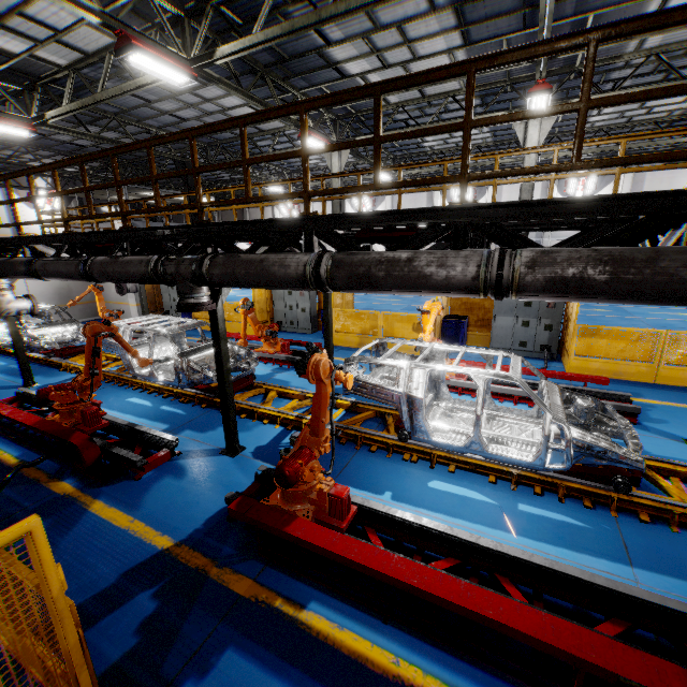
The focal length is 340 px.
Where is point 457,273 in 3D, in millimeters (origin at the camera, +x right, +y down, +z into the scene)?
(1140, -701, 3426)

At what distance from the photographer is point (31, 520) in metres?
2.03

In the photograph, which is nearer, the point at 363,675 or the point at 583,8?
the point at 363,675

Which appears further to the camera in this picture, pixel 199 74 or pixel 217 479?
pixel 199 74

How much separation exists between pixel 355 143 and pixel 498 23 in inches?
327

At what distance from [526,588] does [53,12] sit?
1430 cm

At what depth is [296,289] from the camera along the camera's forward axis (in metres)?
4.49

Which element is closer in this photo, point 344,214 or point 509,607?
point 509,607

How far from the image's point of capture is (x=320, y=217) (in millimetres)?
4535

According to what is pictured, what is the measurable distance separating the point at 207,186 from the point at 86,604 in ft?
96.0

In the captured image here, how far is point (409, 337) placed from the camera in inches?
486

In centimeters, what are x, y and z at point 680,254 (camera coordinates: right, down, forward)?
(266, -70, 272)

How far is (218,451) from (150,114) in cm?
1464

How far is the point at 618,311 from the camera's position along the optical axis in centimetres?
1923

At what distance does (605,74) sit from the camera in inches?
448

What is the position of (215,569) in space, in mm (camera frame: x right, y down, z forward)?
(-1574, 2773, 4215)

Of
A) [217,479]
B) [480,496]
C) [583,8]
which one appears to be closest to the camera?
[480,496]

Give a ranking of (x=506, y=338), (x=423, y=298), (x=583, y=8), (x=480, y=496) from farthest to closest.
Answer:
(x=423, y=298) > (x=506, y=338) > (x=583, y=8) > (x=480, y=496)

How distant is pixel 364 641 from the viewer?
341 cm

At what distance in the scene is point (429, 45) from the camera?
964cm

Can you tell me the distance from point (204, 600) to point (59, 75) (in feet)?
48.3

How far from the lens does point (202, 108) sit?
13.6 metres

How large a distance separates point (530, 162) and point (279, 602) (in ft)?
46.1
